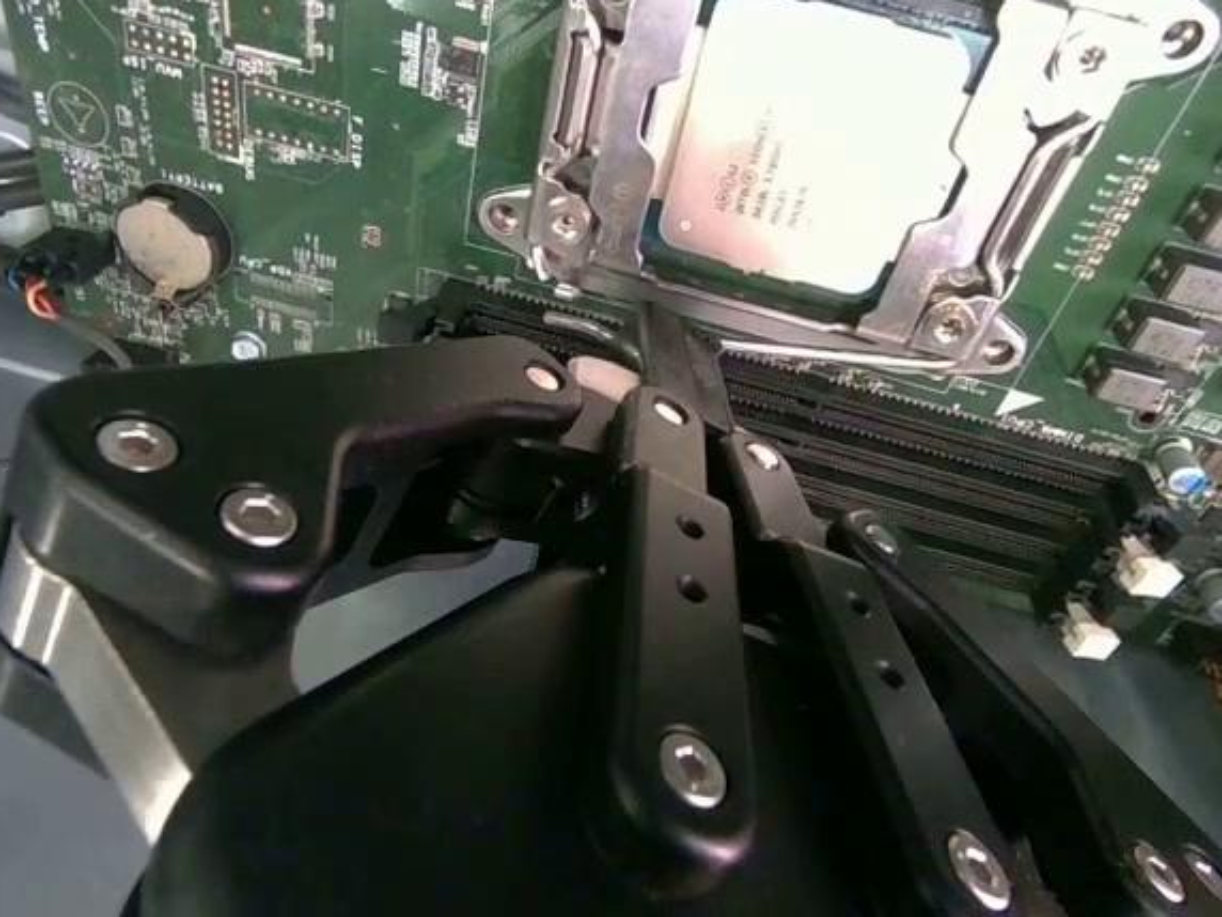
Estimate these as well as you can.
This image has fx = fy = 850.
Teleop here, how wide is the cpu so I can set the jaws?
44mm
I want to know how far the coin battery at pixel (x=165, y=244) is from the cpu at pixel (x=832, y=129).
129mm
